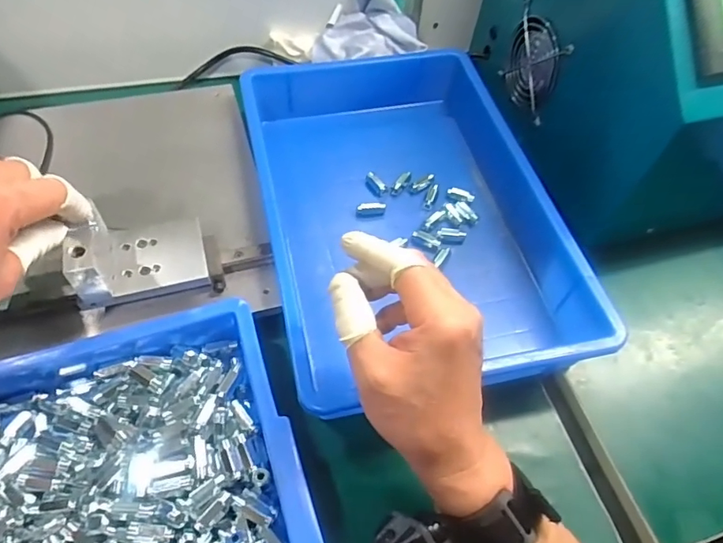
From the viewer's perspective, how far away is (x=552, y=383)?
42.9 centimetres

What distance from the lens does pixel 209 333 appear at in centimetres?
39.6

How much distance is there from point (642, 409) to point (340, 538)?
252 mm

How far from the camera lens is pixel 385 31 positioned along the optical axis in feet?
1.886

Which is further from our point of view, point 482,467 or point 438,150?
point 438,150

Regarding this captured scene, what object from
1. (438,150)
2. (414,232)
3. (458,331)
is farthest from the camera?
(438,150)

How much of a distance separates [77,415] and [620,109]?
49.1cm

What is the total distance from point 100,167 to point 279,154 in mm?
169

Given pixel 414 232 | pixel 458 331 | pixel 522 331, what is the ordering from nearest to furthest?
pixel 458 331 < pixel 522 331 < pixel 414 232

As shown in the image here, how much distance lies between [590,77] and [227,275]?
365mm

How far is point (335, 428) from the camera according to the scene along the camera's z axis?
0.385 meters

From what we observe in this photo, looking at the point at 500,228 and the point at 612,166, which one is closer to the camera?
the point at 612,166

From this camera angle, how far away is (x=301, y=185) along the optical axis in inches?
20.25

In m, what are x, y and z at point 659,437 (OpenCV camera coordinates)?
(0.230, 0.128, 0.395)

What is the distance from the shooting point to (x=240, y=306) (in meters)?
0.389

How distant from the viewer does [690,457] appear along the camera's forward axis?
392 mm

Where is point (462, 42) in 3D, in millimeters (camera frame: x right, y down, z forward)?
(121, -274, 612)

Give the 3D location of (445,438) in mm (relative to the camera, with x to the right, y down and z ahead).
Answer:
(46, 92, 281)

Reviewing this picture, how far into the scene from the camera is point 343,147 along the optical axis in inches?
21.41

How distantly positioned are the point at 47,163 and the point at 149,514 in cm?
33.2

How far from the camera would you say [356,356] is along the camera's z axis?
28.5 cm

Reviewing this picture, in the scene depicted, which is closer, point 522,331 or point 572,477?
point 572,477

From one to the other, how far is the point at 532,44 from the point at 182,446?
469mm
